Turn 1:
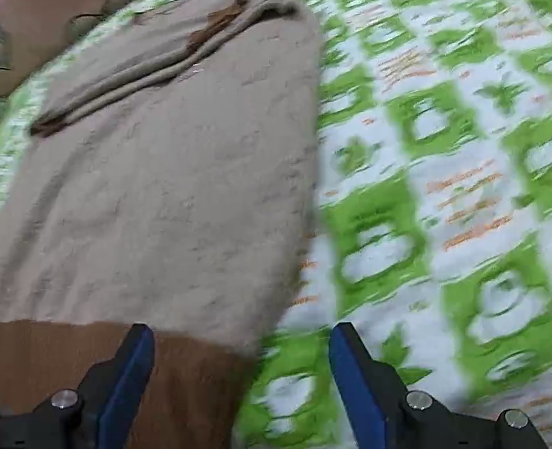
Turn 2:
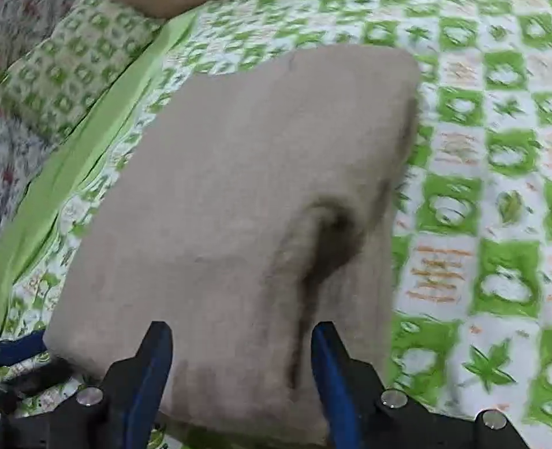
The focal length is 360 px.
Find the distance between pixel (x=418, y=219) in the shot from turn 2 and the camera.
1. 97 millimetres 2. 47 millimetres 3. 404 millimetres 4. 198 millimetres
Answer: 4.
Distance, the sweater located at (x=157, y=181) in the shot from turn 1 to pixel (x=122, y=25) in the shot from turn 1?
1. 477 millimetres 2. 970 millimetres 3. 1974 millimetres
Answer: 1.
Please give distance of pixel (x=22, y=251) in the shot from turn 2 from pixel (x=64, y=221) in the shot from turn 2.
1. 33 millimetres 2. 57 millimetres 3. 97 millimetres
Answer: 3.
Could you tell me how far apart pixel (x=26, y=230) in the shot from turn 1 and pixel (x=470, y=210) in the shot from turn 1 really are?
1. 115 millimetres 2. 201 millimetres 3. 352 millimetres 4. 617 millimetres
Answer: 3.
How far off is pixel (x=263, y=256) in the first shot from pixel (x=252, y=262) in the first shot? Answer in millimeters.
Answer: 6 millimetres
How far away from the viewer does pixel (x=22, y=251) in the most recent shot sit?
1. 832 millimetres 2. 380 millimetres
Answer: 2.
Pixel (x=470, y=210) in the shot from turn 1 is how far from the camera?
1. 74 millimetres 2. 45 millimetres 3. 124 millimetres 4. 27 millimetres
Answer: 3.
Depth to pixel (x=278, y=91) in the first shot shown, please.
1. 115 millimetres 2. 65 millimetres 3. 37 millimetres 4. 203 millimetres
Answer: 4.
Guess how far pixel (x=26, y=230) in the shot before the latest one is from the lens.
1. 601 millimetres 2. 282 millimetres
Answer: 2.
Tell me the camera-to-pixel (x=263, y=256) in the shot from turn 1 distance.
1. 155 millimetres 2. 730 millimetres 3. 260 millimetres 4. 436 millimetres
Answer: 1.
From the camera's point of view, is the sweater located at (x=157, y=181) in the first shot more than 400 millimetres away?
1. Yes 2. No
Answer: 2.
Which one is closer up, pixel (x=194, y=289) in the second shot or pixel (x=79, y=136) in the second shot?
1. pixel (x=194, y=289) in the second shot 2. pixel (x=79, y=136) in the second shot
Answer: 1.
